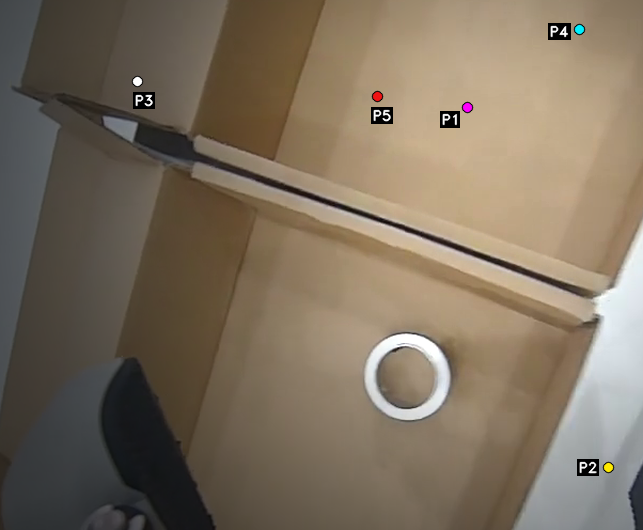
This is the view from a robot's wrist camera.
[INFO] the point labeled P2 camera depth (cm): 24.2
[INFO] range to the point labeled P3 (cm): 33.1
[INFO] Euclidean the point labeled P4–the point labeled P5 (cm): 11.2
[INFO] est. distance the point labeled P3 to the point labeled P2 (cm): 34.1
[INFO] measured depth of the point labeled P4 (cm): 27.5
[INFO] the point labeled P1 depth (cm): 29.4
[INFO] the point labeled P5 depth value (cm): 31.6
